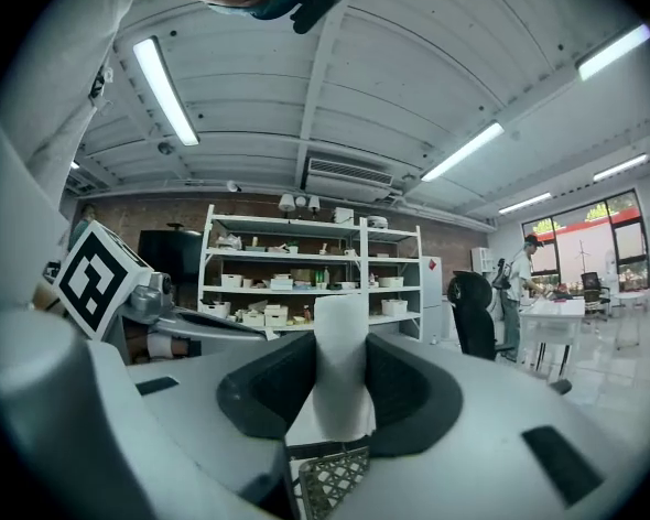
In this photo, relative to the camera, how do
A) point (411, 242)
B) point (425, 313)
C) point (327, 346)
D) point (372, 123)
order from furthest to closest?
point (411, 242) → point (425, 313) → point (372, 123) → point (327, 346)

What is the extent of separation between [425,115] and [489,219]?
4.386 metres

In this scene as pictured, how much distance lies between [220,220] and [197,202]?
1.143 meters

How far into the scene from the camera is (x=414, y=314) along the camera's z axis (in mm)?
2273

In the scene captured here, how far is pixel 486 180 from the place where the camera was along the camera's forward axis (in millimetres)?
2040

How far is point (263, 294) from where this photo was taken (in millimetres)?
2348

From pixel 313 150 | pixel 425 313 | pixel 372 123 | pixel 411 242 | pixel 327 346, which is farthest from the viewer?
pixel 411 242

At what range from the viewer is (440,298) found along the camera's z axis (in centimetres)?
243.7

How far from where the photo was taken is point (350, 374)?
0.284 feet

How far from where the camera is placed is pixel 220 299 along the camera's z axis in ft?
7.318

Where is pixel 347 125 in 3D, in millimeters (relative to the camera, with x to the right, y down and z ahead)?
(237, -1588, 1601)

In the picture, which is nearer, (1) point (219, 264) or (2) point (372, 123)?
(2) point (372, 123)

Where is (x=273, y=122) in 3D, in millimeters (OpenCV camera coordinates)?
(-638, -1600, 1579)

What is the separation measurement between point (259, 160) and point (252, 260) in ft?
5.050

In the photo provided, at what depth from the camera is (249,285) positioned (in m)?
1.983

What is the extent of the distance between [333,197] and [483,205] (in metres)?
3.316

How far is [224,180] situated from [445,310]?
4.737 meters

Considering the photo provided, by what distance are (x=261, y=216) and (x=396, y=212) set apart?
259.0 centimetres

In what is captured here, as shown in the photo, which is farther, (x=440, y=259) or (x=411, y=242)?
(x=411, y=242)

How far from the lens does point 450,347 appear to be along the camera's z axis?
209.1cm

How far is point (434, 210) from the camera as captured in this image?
2.856 meters

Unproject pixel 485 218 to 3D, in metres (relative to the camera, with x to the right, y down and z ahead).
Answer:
(4.689, -1.183, 3.524)

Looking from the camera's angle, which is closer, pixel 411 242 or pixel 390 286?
pixel 390 286
